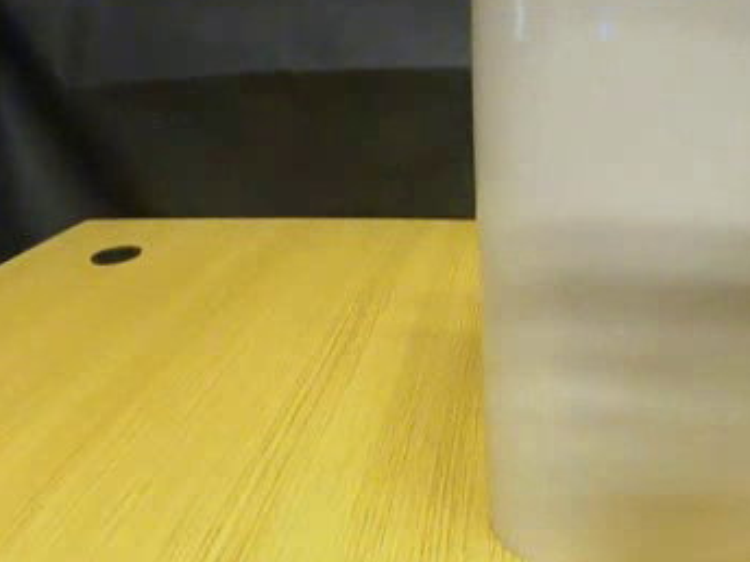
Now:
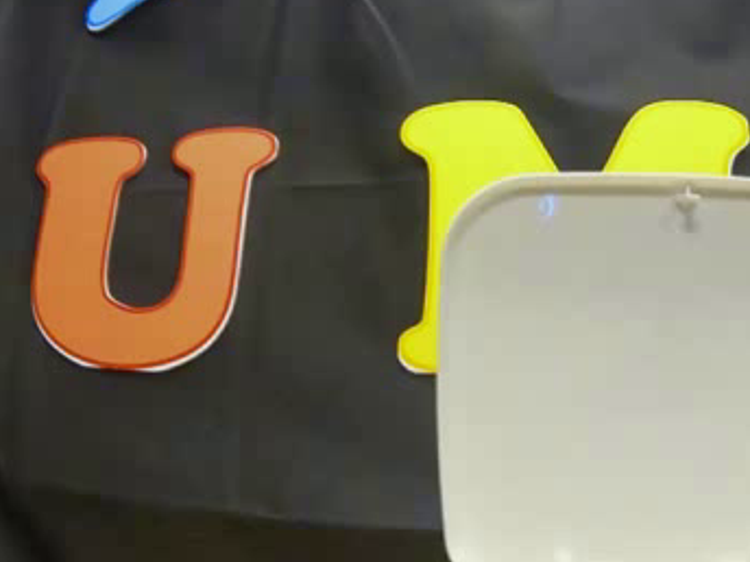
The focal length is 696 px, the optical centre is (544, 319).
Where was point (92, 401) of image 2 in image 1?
[155, 2]
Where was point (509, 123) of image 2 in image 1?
out of view
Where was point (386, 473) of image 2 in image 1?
[429, 21]
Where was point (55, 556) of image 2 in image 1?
[101, 149]
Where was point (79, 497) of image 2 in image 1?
[135, 101]
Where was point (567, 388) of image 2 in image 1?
out of view
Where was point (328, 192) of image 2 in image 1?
out of view
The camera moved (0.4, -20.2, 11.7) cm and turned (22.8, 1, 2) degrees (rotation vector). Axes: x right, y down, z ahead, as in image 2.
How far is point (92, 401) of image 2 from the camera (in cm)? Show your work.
Match in image 1: (155, 2)
Lens distortion: too large to triangulate
Estimated depth ≈ 60.0 cm
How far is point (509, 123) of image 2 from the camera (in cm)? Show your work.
Match in image 1: out of view, so can't triangulate
Estimated depth ≈ 65.8 cm
